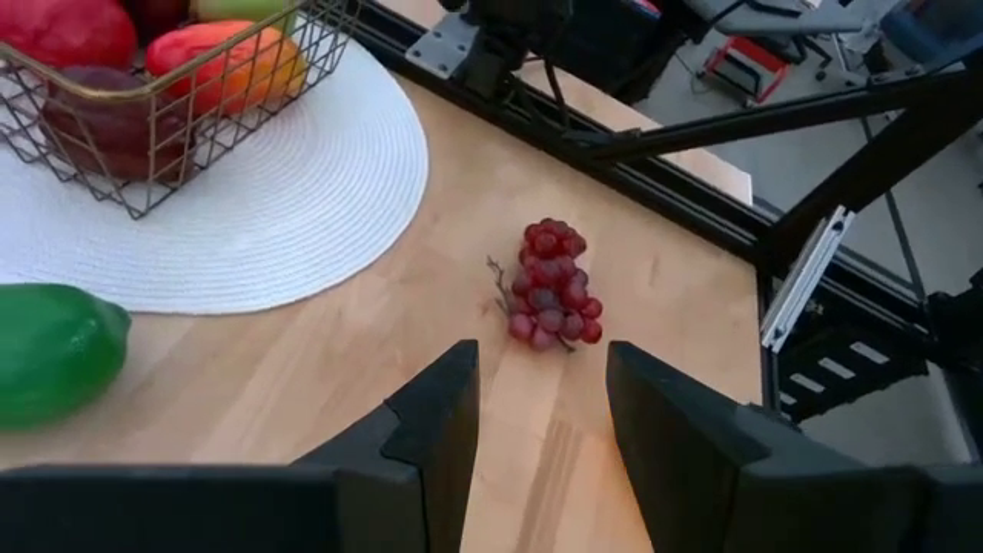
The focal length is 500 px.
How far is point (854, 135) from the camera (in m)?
3.236
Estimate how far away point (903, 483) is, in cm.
3.7
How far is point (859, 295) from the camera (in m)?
0.556
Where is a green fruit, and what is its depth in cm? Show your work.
Pixel: (63, 327)
Edge pixels: (65, 286), (65, 415)
Apparent size = 415 − 286 = 129 px
Physical size ≈ 6.1 cm
Distance from the camera = focal length × physical size ÷ apparent size = 500 × 6.1 ÷ 129 = 23.6 cm
